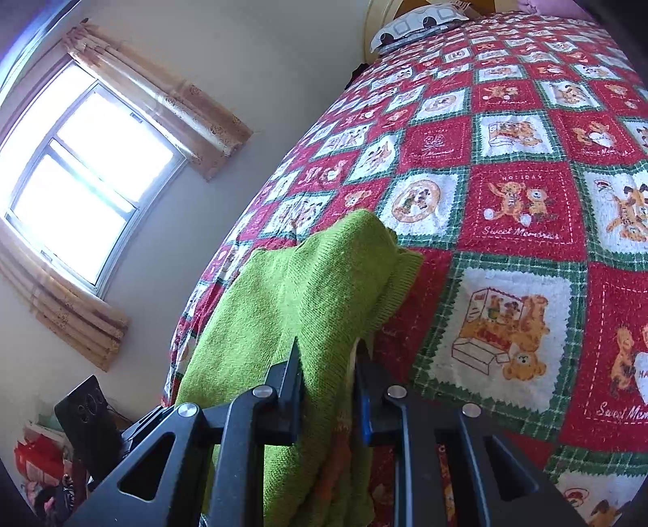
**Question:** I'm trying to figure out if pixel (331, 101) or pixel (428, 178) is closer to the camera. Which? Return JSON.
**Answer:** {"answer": "pixel (428, 178)"}

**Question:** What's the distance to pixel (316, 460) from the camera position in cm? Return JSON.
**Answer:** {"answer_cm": 8}

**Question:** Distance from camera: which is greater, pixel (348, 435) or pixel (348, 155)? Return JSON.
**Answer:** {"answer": "pixel (348, 155)"}

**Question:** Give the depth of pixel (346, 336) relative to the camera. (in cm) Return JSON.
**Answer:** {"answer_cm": 9}

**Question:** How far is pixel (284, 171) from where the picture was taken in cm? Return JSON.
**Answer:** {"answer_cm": 54}

